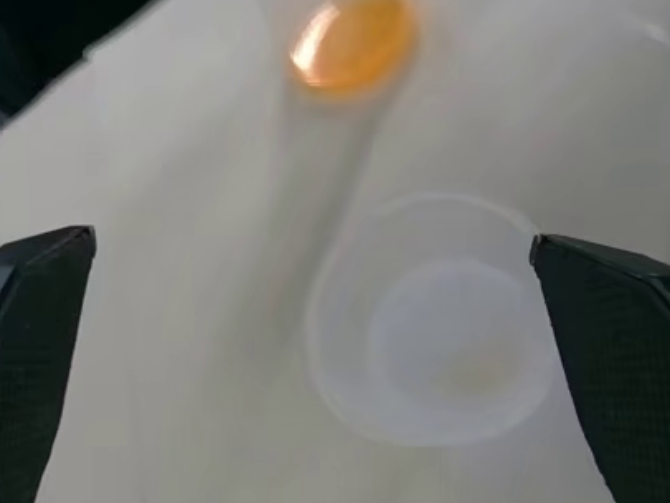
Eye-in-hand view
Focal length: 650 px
camera-to-orange liquid located at (350,42) distance (meters): 0.460
further back: pixel (268,96) or pixel (296,185): pixel (268,96)
closer to camera (pixel (654,451) vs pixel (481,43)): pixel (654,451)
distance from camera to pixel (22,302) (meters): 0.070
pixel (311,94) range from camera (meters): 0.480
camera depth of pixel (428,502) (meters): 0.282
